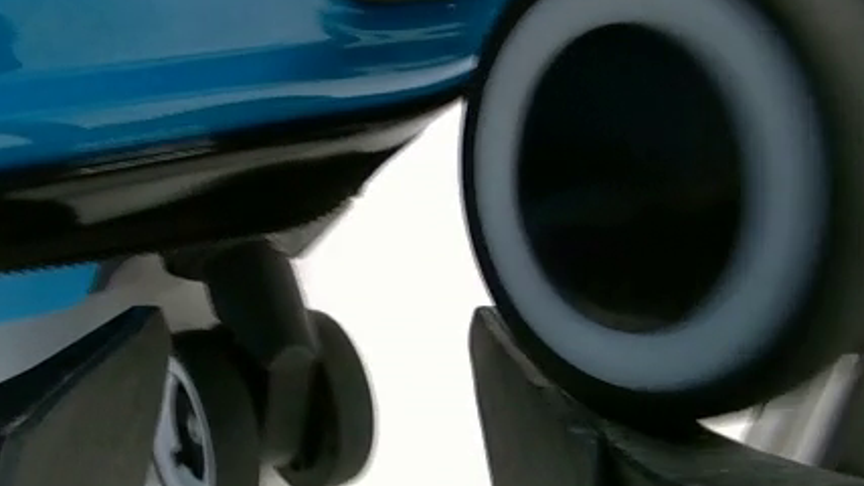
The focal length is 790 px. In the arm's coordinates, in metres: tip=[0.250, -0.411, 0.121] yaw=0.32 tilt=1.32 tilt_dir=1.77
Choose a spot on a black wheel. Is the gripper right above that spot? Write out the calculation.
Black wheel: at (332, 456)
Going straight down, the gripper lands at: (314, 322)
Error right in the picture: about 0.036 m
Error up in the picture: about -0.014 m
Picture right, in the arm's axes = (cos(yaw), sin(yaw)) = (cos(0.32), sin(0.32)) = (0.949, 0.315)
Picture up, in the arm's axes = (-sin(yaw), cos(yaw)) = (-0.315, 0.949)
Move = error right * picture right + error up * picture up = 0.036 * (0.949, 0.315) + (-0.014) * (-0.315, 0.949) = (0.039, -0.002) m
New position = tip + move = (0.250, -0.411) + (0.039, -0.002) = (0.289, -0.413) m
Length of the move = sqrt(0.039^2 + (-0.002)^2) = 0.039 m
Lined up (within 0.02 m)? 0.039 >= 0.02, so no
